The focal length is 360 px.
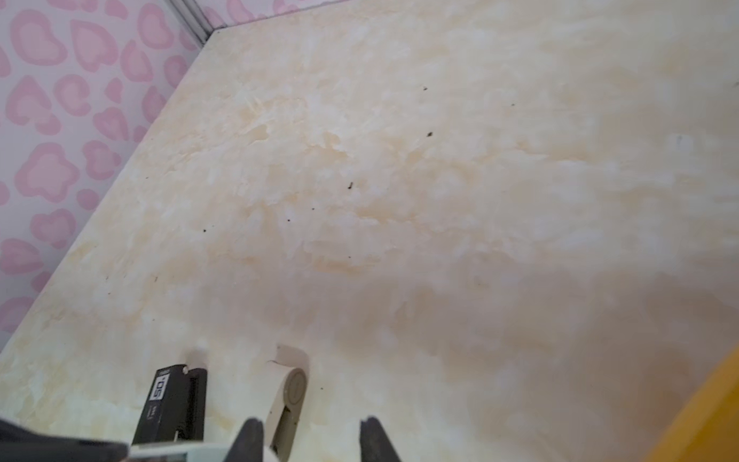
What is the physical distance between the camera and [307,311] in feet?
0.948

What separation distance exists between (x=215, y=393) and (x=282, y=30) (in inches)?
18.99

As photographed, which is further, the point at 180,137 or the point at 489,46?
the point at 180,137

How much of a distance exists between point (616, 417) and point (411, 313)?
0.378 feet

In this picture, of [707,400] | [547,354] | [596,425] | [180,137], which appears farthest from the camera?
[180,137]

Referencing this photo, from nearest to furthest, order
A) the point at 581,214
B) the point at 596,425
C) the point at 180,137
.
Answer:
the point at 596,425 → the point at 581,214 → the point at 180,137

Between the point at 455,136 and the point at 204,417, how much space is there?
0.303m

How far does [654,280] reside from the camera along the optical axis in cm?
22.8

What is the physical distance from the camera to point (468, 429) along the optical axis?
21.8cm

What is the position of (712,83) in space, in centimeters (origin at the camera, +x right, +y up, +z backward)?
(21.6, 8.9, -27.2)

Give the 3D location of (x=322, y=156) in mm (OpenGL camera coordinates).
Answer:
(-51, 73, -370)

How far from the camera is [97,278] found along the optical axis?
1.352ft

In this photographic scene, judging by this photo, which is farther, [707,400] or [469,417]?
[469,417]

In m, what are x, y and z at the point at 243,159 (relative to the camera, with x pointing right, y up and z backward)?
(-0.154, 0.081, -0.416)

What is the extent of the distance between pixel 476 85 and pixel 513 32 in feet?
0.208

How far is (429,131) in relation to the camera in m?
0.336

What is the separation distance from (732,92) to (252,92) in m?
0.453

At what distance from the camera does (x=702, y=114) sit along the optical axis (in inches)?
10.41

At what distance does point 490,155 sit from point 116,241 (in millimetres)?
456

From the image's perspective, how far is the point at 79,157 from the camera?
534 mm

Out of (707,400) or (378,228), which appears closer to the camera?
(707,400)

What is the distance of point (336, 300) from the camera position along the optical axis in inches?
11.25

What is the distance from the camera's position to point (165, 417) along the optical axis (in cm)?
24.4
